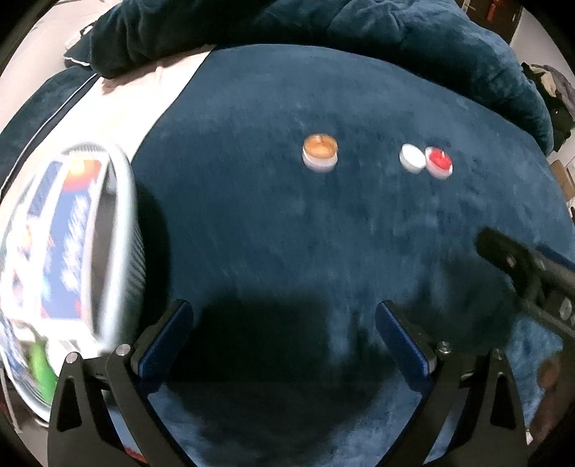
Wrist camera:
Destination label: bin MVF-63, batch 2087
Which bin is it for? It is for bin MVF-63.
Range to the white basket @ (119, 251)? 0.084 m or so.
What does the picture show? Black gripper fingers reach over a dark blue cloth with a few small round caps on it, beside a white container at the left.
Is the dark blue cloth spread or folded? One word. Spread
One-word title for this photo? Caps
